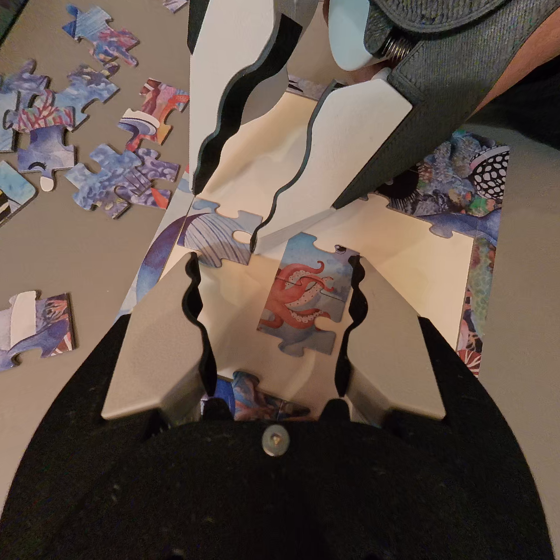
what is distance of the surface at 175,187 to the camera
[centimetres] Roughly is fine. About 16 cm
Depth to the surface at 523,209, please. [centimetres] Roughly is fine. About 17 cm
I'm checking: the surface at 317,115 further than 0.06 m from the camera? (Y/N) Y
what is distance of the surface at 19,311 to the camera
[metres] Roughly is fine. About 0.14 m
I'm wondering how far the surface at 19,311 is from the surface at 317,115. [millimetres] About 189 mm
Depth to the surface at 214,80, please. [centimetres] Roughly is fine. About 9 cm
